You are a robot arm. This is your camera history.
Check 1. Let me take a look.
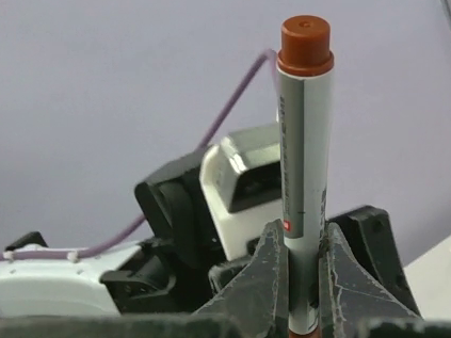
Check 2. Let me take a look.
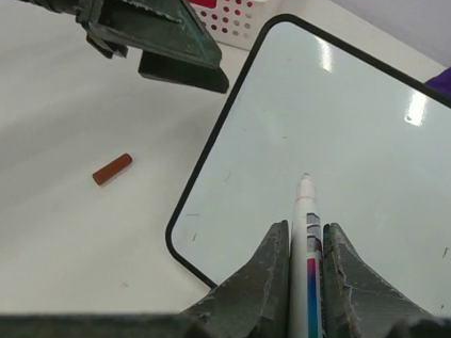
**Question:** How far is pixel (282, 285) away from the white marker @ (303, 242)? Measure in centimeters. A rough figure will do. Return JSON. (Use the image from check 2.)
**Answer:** {"estimate_cm": 4}

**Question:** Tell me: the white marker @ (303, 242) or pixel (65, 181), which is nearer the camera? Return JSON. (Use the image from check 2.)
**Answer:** {"estimate": "white marker @ (303, 242)"}

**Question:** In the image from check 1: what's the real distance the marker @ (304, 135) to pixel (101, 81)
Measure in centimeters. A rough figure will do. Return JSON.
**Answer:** {"estimate_cm": 70}

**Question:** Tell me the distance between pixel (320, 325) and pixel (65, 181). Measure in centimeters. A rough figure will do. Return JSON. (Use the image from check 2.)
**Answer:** {"estimate_cm": 39}

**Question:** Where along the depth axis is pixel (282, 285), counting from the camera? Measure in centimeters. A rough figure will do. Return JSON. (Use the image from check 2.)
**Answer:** {"estimate_cm": 10}

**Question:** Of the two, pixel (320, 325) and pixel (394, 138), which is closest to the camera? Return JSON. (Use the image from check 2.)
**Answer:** {"estimate": "pixel (320, 325)"}

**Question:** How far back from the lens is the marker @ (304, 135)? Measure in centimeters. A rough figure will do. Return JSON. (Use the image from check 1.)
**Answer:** {"estimate_cm": 10}

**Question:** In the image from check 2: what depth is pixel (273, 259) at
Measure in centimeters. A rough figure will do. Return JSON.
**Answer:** {"estimate_cm": 11}

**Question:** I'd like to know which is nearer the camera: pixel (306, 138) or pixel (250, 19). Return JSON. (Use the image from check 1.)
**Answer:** {"estimate": "pixel (306, 138)"}

